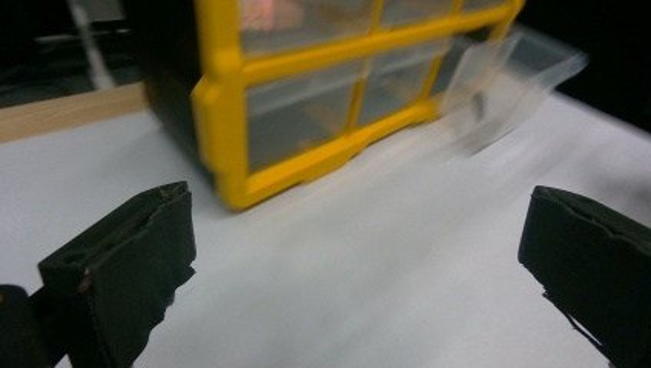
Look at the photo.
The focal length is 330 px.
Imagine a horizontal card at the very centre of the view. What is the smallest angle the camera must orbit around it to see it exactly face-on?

Around 46 deg

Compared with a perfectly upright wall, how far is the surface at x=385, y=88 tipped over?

Around 0 deg

